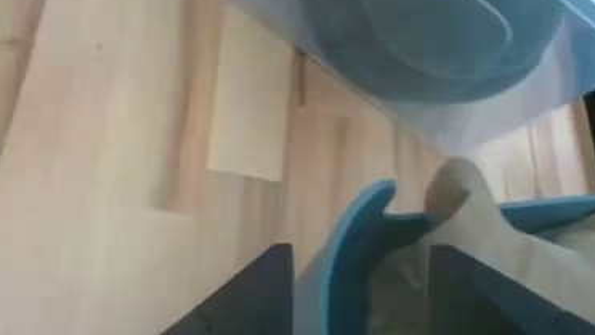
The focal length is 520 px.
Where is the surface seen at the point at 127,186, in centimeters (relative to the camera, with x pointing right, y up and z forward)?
(-8.2, -0.9, 25.6)

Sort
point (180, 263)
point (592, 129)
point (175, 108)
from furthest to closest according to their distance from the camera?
point (592, 129)
point (175, 108)
point (180, 263)

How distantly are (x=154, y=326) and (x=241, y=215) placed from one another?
0.07 m

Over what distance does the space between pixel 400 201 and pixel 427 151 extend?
4.4cm

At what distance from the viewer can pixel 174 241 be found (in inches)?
9.98

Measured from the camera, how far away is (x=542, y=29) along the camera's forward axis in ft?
0.73

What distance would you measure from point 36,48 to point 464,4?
0.21 meters

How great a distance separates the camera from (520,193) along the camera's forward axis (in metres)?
0.35

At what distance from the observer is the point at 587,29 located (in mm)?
210

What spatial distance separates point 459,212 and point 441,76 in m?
0.13

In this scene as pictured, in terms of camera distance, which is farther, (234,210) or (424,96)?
(424,96)

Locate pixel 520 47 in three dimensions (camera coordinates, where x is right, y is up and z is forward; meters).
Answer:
(0.104, 0.056, 0.239)

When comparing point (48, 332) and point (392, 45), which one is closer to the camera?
point (48, 332)

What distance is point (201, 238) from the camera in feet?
0.85

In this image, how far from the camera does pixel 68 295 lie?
0.23 metres

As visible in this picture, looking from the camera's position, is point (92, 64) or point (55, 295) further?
point (92, 64)

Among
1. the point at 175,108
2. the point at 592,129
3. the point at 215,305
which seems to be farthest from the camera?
the point at 592,129

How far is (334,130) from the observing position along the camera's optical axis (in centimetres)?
31.2

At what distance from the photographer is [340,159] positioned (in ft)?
1.00

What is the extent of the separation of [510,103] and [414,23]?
0.236ft

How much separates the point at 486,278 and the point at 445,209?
0.10 metres

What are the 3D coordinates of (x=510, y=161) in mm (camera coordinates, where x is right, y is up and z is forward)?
(148, 4, 355)

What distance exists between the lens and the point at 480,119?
30.6 centimetres
